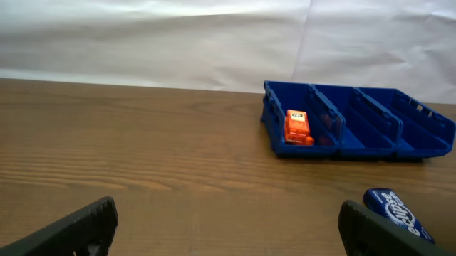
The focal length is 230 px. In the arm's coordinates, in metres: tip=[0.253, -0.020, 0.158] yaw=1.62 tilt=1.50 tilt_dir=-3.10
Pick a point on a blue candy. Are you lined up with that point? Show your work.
Blue candy: at (395, 212)
Where the gripper would land if lowered vertically: below the picture
Error right in the picture ≈ 0.218 m
Error up in the picture ≈ 0.139 m
Picture right, in the arm's axes = (cos(yaw), sin(yaw)) = (cos(1.62), sin(1.62)) = (-0.049, 0.999)
Picture up, in the arm's axes = (-sin(yaw), cos(yaw)) = (-0.999, -0.049)
Move = error right × picture right + error up × picture up = 0.218 × (-0.049, 0.999) + 0.139 × (-0.999, -0.049) = (-0.150, 0.211) m
Target = tip + move = (0.253, -0.020) + (-0.150, 0.211) = (0.103, 0.191) m
Length of the move = √((-0.150)² + 0.211²) = 0.259 m
Lined up (within 0.02 m)? 0.259 ≥ 0.02, so no
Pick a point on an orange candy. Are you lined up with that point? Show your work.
Orange candy: at (298, 127)
Where the gripper would land if lowered vertically: below the picture
Error right in the picture ≈ 0.123 m
Error up in the picture ≈ 0.292 m
Picture right, in the arm's axes = (cos(yaw), sin(yaw)) = (cos(1.62), sin(1.62)) = (-0.049, 0.999)
Picture up, in the arm's axes = (-sin(yaw), cos(yaw)) = (-0.999, -0.049)
Move = error right × picture right + error up × picture up = 0.123 × (-0.049, 0.999) + 0.292 × (-0.999, -0.049) = (-0.298, 0.109) m
Target = tip + move = (0.253, -0.020) + (-0.298, 0.109) = (-0.045, 0.089) m
Length of the move = √((-0.298)² + 0.109²) = 0.317 m
Lined up (within 0.02 m)? 0.317 ≥ 0.02, so no
